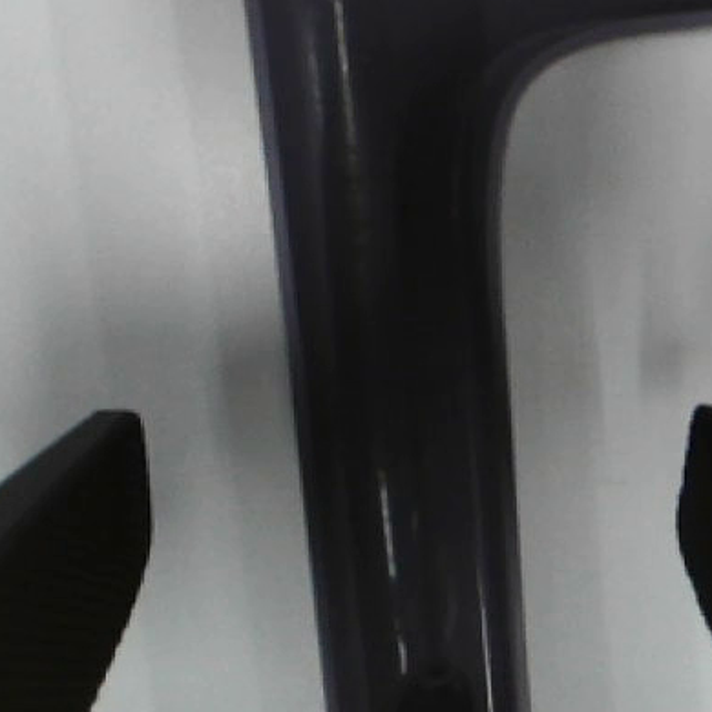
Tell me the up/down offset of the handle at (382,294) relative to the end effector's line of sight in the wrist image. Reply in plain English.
Looks like 1.6 cm up.
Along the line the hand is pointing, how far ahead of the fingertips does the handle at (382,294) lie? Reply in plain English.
The handle at (382,294): 2.2 cm.
